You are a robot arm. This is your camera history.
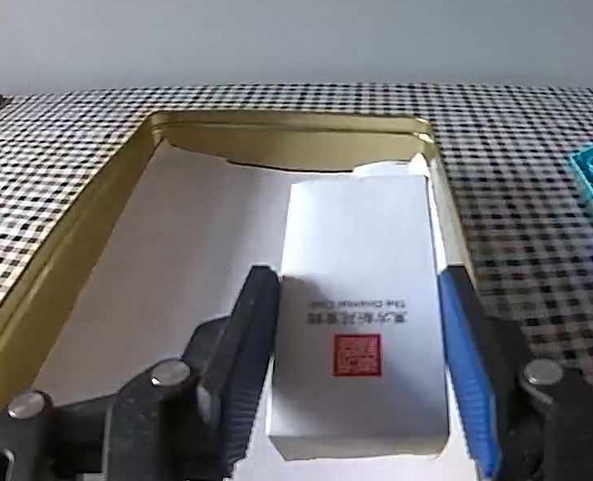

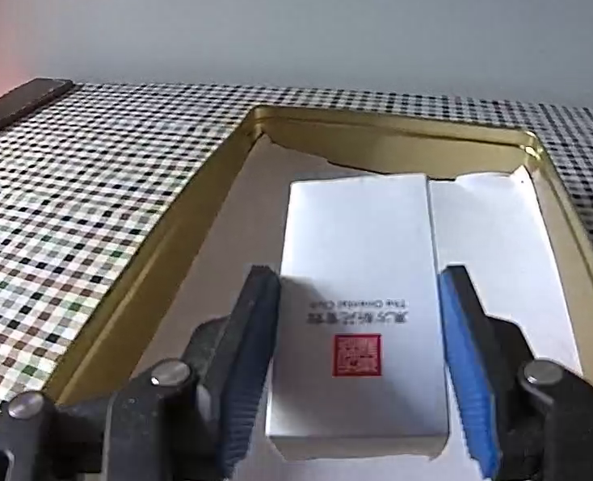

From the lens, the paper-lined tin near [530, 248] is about 26.4cm away.
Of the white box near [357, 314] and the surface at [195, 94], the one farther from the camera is the surface at [195, 94].
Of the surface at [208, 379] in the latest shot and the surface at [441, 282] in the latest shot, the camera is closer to the surface at [208, 379] in the latest shot.
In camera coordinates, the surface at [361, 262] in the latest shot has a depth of 12.3cm.
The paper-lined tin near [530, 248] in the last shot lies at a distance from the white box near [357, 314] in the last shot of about 19.2cm.
